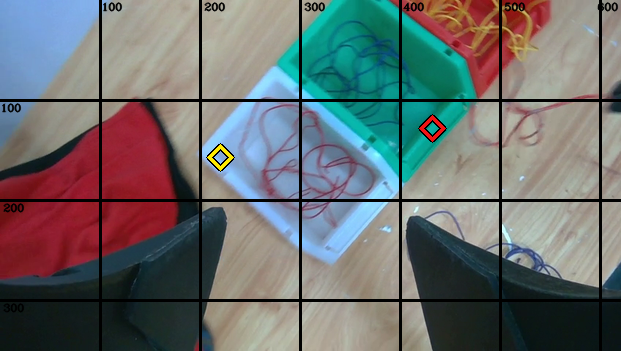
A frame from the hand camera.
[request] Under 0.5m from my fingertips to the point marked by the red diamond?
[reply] yes
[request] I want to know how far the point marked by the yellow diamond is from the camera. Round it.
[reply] The camera is 0.33m from the point marked by the yellow diamond.
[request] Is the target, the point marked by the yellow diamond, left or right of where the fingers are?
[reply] Left, judging by the image.
